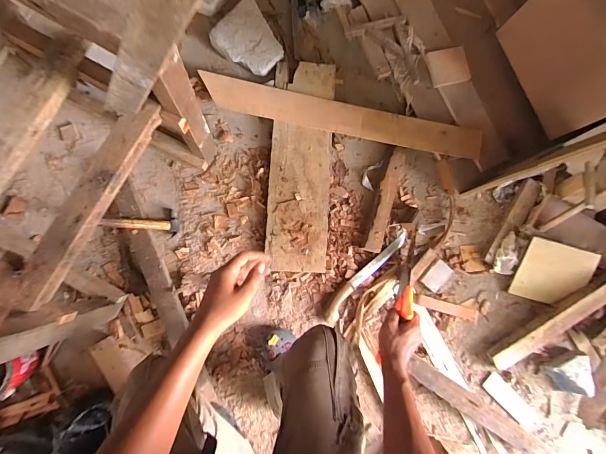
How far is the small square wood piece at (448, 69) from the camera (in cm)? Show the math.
Edges: (428, 70), (467, 61)
Real size ~ 13.1 cm
Size in the image = sqrt((467 - 428)**2 + (70 - 61)**2) = 40 px
Focal length ~ 370 px
Distance from the camera = focal length * real size / size in the image = 370 * 13.1 / 40 = 121.2 cm
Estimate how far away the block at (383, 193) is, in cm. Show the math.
Edges: (399, 147), (372, 252)
Real size ~ 34.6 cm
Size in the image = sqrt((399 - 372)**2 + (252 - 147)**2) = 108 px
Distance from the camera = focal length * real size / size in the image = 370 * 34.6 / 108 = 118.5 cm
